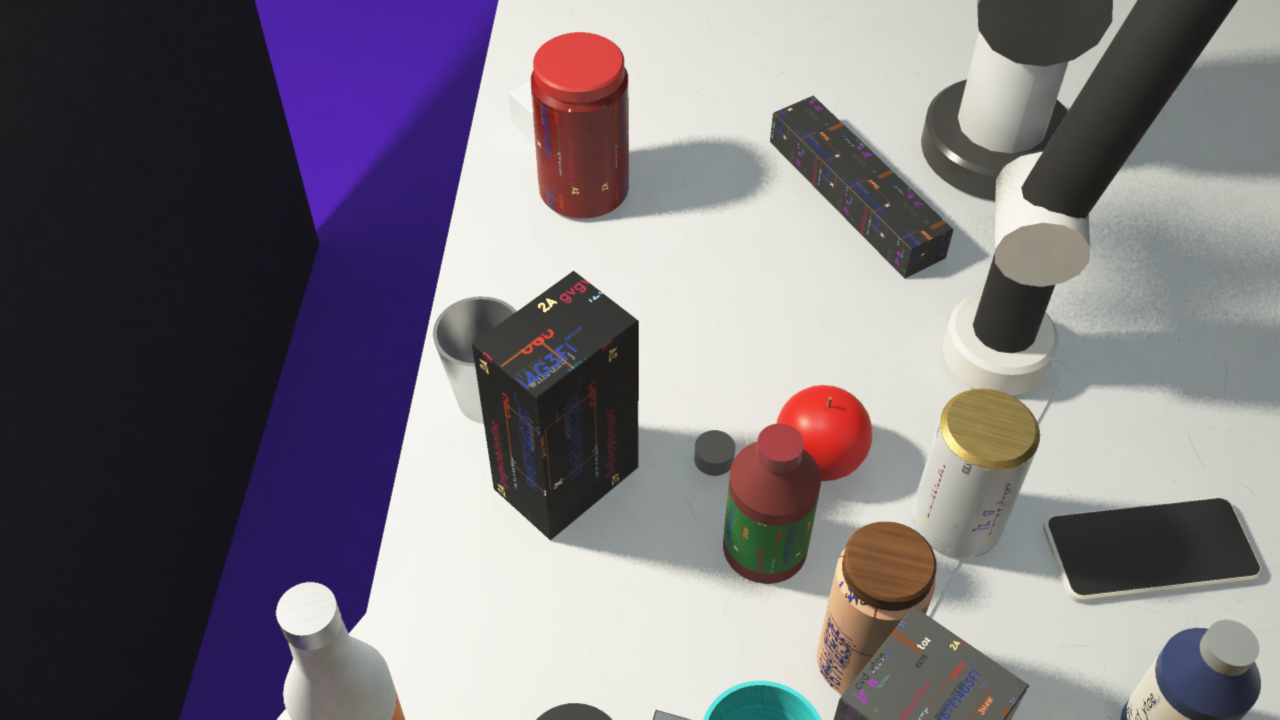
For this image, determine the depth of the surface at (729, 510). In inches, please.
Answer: 36.6 inches
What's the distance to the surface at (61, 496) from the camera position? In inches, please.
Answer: 49.6 inches
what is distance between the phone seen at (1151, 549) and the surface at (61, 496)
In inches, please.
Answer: 37.2 inches
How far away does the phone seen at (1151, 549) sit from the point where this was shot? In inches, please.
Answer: 38.5 inches
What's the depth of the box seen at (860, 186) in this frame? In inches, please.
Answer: 45.8 inches
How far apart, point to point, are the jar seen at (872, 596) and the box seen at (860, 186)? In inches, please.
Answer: 18.2 inches
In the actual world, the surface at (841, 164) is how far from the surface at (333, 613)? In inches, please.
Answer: 25.9 inches
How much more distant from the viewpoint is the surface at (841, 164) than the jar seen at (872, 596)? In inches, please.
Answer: 14.8 inches
